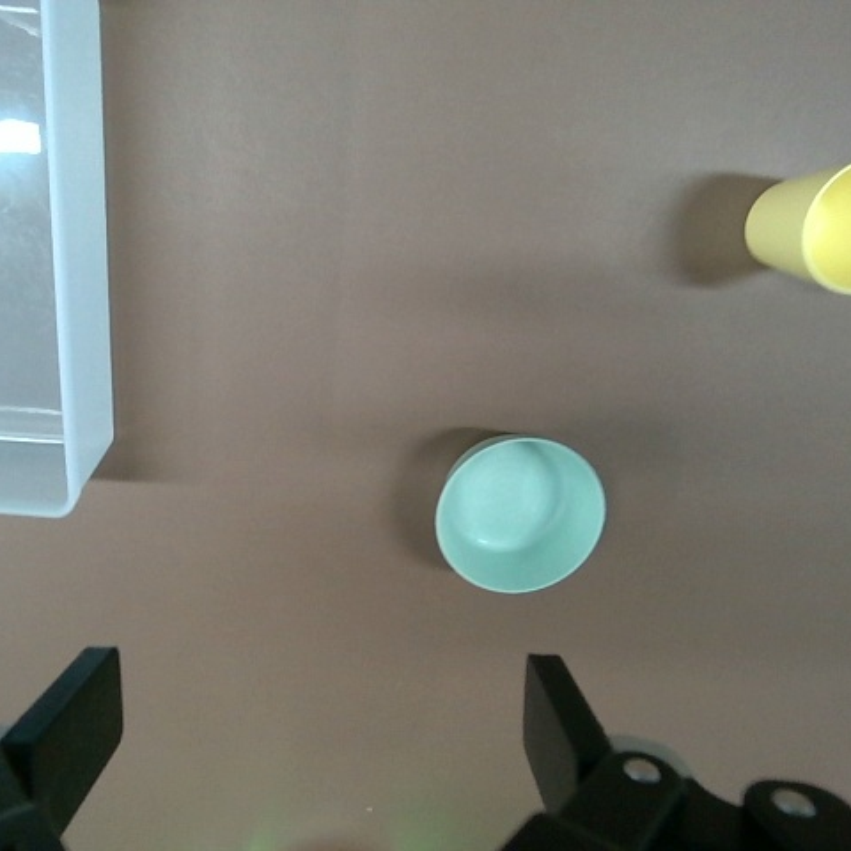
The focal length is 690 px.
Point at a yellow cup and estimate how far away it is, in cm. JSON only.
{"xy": [841, 224], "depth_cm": 44.8}
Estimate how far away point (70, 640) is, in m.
0.553
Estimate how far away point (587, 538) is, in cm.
49.1
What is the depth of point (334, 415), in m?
0.503
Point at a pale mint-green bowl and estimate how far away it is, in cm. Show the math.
Position in the image: (520, 515)
Opposite edges: (435, 514), (605, 514)
Size in pixels = 605 - 435 = 170 px
True size ≈ 12.0 cm
Depth = focal length · true size / size in pixels = 690 · 12.0 / 170 = 48.7 cm
